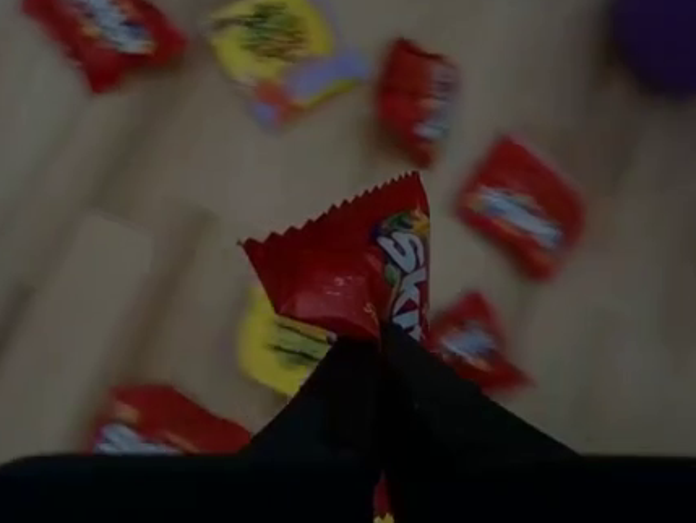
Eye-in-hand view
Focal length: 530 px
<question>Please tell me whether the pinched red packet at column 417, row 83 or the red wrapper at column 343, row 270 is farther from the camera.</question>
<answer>the pinched red packet</answer>
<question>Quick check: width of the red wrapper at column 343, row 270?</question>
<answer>25 mm</answer>
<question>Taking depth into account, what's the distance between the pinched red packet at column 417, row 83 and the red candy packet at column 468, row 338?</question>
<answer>158 mm</answer>
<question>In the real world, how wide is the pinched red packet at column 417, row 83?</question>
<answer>49 mm</answer>
